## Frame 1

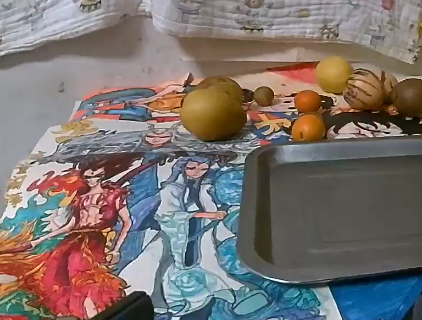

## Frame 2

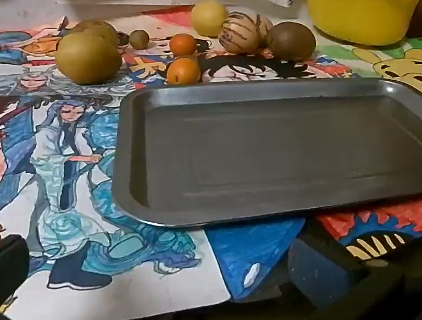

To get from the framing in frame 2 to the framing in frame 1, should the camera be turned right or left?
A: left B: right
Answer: A
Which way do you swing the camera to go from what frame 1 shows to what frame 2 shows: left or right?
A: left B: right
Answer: B
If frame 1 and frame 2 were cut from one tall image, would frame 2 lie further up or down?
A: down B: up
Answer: A
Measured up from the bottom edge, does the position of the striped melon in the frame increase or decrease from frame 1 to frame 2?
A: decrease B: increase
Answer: B
